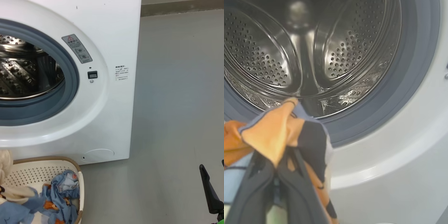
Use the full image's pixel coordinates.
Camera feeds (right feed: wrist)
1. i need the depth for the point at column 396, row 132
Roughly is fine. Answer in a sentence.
The camera is 41 centimetres from the point at column 396, row 132.
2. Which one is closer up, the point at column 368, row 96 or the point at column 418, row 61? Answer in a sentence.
That's the point at column 418, row 61.
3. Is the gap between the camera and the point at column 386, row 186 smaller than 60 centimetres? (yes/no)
Yes.
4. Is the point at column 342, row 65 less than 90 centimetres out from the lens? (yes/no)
Yes.
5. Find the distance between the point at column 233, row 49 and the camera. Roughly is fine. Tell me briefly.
About 61 centimetres.
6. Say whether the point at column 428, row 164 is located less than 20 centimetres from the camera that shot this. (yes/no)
No.
